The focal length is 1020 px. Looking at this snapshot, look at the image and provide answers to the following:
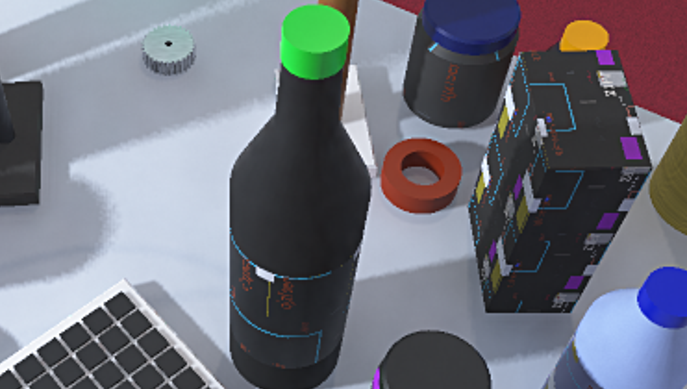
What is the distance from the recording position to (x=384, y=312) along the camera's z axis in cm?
72.7

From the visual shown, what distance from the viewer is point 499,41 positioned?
75.8 centimetres

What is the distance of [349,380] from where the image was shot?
0.693 m

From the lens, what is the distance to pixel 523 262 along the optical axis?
68.2 centimetres

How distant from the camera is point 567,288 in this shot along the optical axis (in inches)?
28.04

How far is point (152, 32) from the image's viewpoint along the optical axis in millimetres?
847

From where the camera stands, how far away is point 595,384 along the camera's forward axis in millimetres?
601

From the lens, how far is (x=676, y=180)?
0.769 meters
